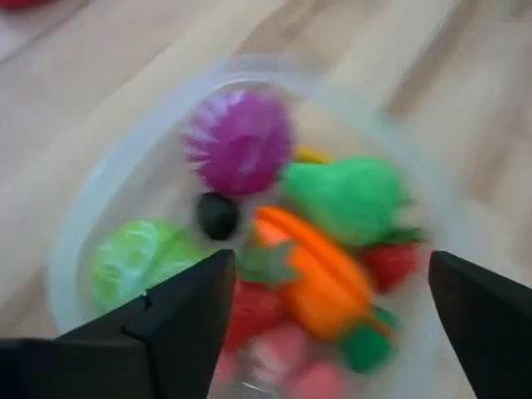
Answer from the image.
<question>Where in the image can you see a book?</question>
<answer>Book not found</answer>
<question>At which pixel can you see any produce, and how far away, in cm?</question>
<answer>(x=315, y=272), 16.4 centimetres</answer>
